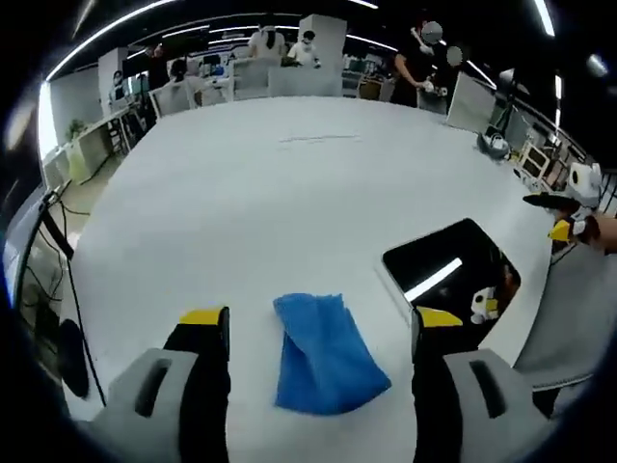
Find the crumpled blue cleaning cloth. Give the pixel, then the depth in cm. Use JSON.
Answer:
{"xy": [323, 352], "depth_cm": 14.9}

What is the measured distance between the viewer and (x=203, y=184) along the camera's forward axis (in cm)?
33.8

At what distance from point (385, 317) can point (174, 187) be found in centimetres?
42.3

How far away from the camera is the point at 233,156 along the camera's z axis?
41.2cm

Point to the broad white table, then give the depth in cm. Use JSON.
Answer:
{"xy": [289, 184], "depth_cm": 33.7}

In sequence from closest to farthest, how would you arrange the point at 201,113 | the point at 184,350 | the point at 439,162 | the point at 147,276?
the point at 184,350 < the point at 147,276 < the point at 439,162 < the point at 201,113

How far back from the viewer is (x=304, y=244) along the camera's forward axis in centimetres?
25.0

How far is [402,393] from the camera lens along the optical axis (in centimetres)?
13.4

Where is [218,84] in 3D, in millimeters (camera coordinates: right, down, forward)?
(-1158, -1692, 1762)

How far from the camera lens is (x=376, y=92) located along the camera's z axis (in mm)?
3025

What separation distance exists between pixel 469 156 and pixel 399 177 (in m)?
0.51

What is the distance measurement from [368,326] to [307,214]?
6.76 inches

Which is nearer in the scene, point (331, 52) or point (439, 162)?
point (439, 162)

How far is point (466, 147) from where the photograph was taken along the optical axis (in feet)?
2.27

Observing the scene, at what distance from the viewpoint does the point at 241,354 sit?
0.531 ft

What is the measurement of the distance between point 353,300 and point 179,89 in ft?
7.05

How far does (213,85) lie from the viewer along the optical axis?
5.557ft

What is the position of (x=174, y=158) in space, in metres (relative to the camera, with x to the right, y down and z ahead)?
(-0.376, -0.184, 0.425)

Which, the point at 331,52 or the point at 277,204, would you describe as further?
the point at 331,52
